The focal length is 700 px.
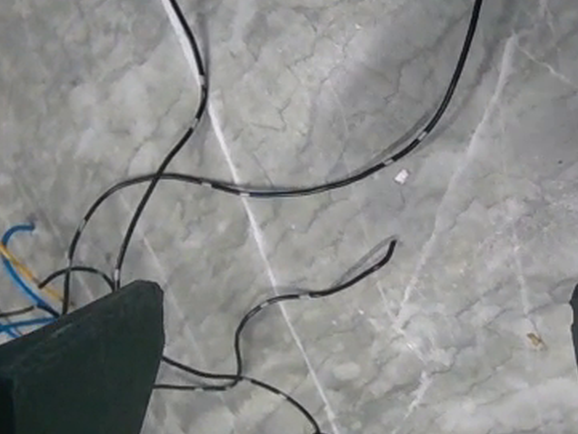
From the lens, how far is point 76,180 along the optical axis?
227 millimetres

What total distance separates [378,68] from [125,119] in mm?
79

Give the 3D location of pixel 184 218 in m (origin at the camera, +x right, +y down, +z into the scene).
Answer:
(-0.030, 0.000, 0.217)

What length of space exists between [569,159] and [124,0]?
121 millimetres

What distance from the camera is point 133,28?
0.191 meters

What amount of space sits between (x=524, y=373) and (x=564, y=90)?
0.285 ft

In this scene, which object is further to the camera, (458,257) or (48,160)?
(48,160)

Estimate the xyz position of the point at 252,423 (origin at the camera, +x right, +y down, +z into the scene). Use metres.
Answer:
(-0.012, 0.074, 0.253)

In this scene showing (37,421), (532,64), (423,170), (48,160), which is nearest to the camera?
(37,421)

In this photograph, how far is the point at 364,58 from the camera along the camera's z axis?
0.168 meters

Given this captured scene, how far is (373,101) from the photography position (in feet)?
0.566

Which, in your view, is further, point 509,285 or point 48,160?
point 48,160

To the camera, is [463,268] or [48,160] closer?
[463,268]

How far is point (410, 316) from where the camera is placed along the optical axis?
0.660 feet

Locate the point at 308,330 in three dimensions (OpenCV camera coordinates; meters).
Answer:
(0.007, 0.036, 0.220)

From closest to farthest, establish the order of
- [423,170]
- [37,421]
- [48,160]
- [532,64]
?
[37,421]
[532,64]
[423,170]
[48,160]

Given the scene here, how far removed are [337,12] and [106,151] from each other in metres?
0.088

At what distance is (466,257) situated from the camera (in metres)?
0.184

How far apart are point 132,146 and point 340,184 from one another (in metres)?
0.065

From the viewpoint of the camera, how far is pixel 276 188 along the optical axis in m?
0.198

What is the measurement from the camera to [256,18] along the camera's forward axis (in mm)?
175

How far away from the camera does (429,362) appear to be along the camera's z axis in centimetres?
20.7

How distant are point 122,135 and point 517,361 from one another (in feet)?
0.433
